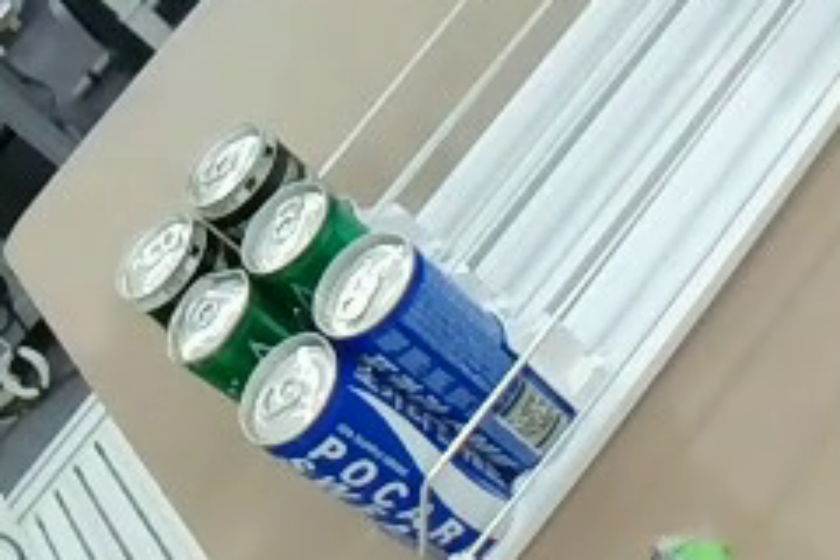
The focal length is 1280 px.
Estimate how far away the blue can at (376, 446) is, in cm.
54.9
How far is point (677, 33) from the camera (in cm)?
70.5
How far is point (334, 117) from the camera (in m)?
0.896
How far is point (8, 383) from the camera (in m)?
2.808
